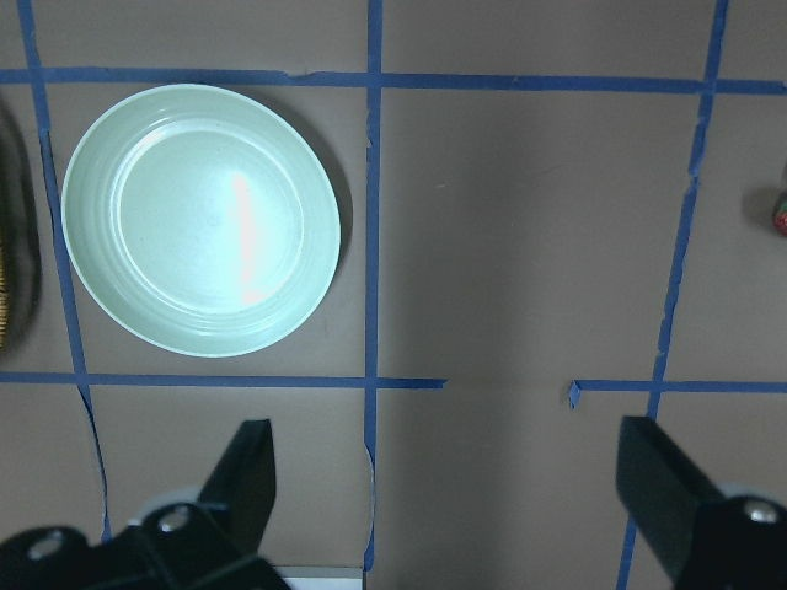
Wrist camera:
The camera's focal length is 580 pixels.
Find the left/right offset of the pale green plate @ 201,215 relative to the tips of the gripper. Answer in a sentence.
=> The left/right displacement of the pale green plate @ 201,215 relative to the tool tip is 16.9 cm left.
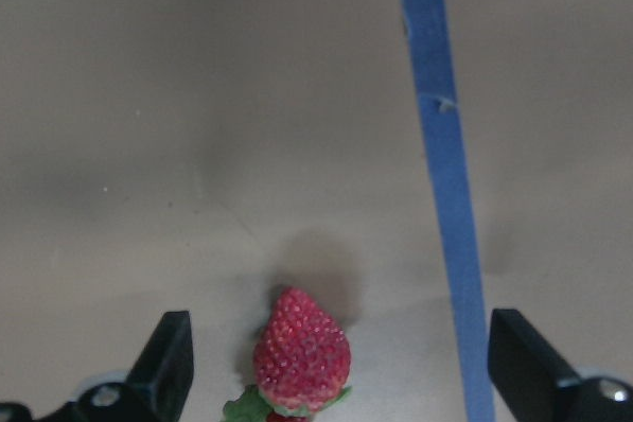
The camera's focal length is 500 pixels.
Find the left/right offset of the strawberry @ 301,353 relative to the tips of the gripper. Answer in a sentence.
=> The left/right displacement of the strawberry @ 301,353 relative to the tool tip is 1.1 cm left.
